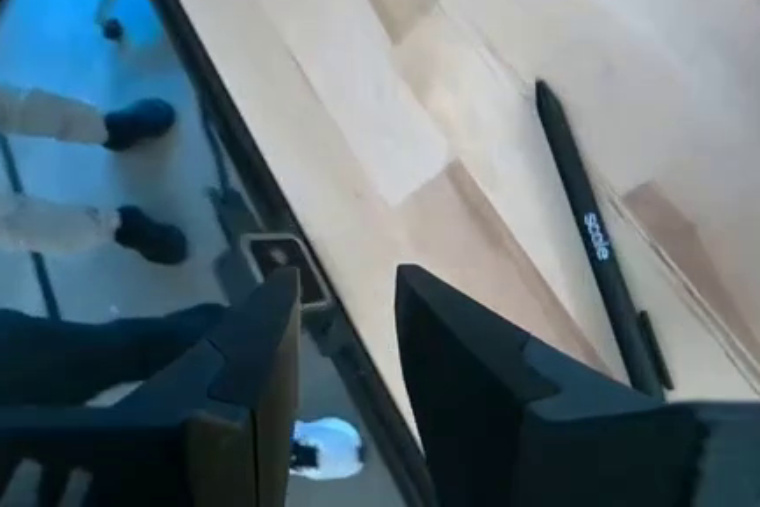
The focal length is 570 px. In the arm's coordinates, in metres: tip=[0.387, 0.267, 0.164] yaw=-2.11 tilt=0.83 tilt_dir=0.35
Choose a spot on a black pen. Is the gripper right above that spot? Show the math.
Black pen: at (646, 369)
Where the gripper would land: (581, 277)
Offset right in the picture ≈ 0.021 m
Offset up in the picture ≈ -0.034 m
Picture right, in the arm's axes = (cos(yaw), sin(yaw)) = (cos(-2.11), sin(-2.11)) = (-0.513, -0.858)
Picture up, in the arm's axes = (-sin(yaw), cos(yaw)) = (0.858, -0.513)
Move = offset right * picture right + offset up * picture up = 0.021 * (-0.513, -0.858) + (-0.034) * (0.858, -0.513) = (-0.040, -0.001) m
Goal = tip + move = (0.387, 0.267) + (-0.040, -0.001) = (0.347, 0.266) m
Length of the move = sqrt((-0.040)^2 + (-0.001)^2) = 0.040 m
Lined up (within 0.02 m)? 0.040 >= 0.02, so no
